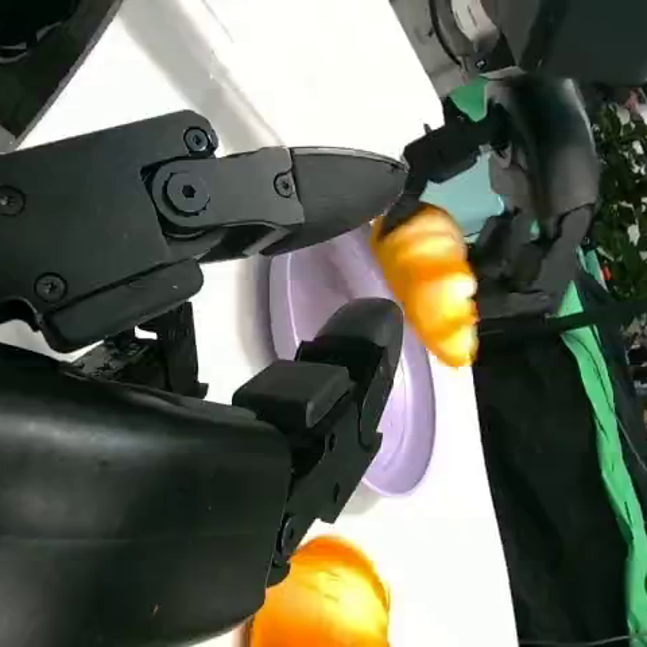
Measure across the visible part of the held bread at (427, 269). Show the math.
Actual size ≈ 7.9 cm
Edges: (408, 217), (462, 365)
Size in pixels = √((462 − 408)² + (365 − 217)²) = 158 px
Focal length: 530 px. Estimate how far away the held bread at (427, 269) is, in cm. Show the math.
Distance = focal length × actual size ÷ size in pixels = 530 × 7.9 ÷ 158 = 26.5 cm
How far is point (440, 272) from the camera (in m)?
0.26
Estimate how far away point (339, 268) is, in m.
0.34
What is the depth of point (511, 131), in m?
0.25
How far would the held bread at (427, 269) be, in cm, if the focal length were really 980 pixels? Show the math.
Distance = focal length × actual size ÷ size in pixels = 980 × 7.9 ÷ 158 = 49.0 cm
